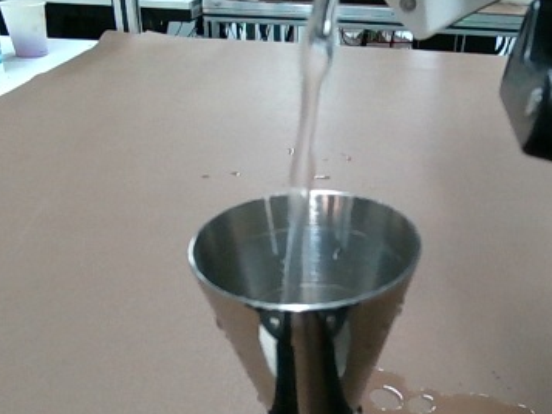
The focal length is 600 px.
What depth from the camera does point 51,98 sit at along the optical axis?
868 millimetres

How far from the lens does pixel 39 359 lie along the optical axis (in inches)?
14.70

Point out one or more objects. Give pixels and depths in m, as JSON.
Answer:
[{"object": "puddle", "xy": [463, 411], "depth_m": 0.320}]

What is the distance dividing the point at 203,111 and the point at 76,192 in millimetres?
272

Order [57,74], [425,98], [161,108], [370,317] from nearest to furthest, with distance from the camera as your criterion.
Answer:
[370,317]
[161,108]
[425,98]
[57,74]

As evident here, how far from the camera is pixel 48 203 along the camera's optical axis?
22.37 inches

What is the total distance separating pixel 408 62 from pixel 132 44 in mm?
520

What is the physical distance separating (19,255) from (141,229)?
0.308 ft

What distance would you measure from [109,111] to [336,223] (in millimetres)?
727

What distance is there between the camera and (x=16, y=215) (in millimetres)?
549

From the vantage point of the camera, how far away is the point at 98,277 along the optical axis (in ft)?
1.494

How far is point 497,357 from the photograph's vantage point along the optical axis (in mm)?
361

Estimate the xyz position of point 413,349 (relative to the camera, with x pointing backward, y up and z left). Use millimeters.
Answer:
(-371, -91, -88)

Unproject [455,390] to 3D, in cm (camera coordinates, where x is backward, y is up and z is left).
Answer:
(-33.6, -10.8, -10.5)

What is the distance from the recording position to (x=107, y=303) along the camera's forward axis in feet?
1.391

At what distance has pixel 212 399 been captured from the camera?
0.337 m

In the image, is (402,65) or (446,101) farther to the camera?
(402,65)

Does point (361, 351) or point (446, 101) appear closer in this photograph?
point (361, 351)
